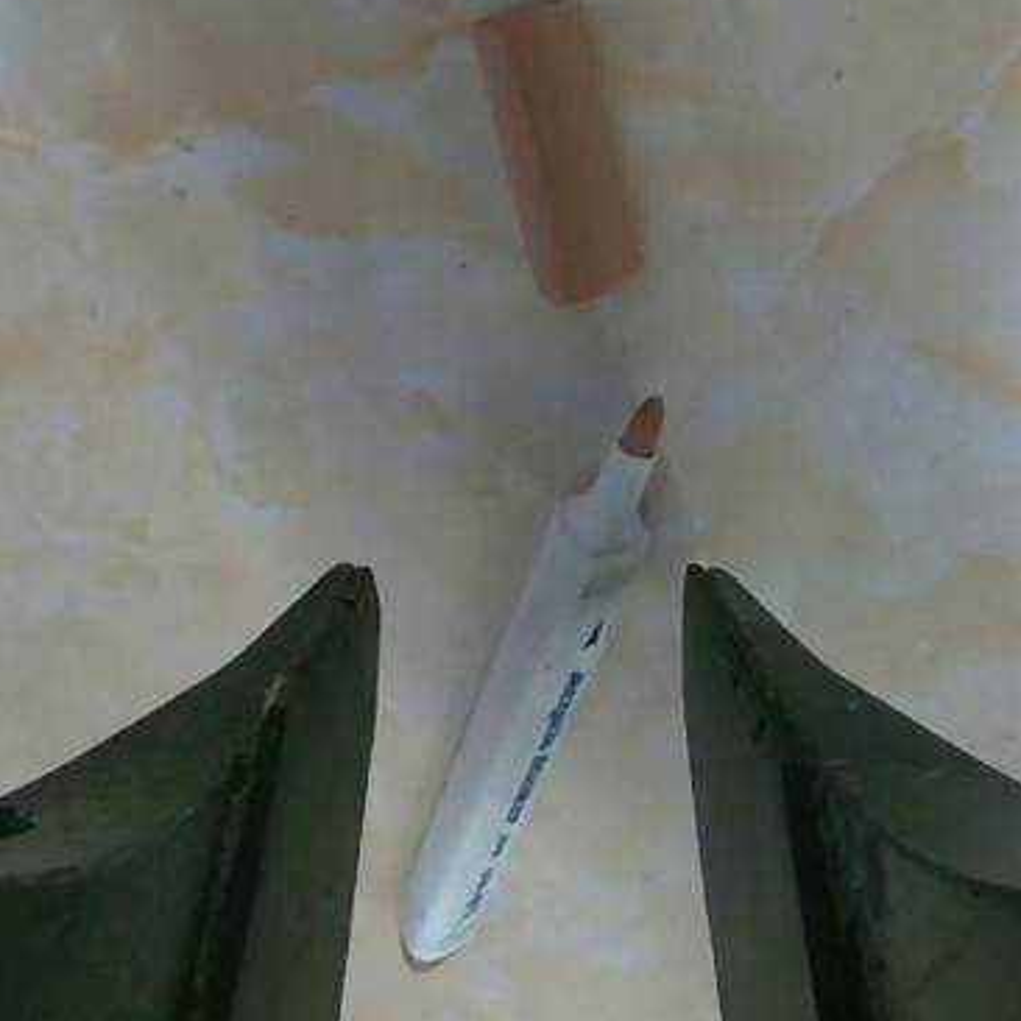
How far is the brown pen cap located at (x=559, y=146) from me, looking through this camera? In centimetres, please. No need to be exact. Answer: 13 centimetres
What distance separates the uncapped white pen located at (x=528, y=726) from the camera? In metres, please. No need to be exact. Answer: 0.17 metres
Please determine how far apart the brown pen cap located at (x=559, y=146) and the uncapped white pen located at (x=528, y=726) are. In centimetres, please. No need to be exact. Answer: 8 centimetres
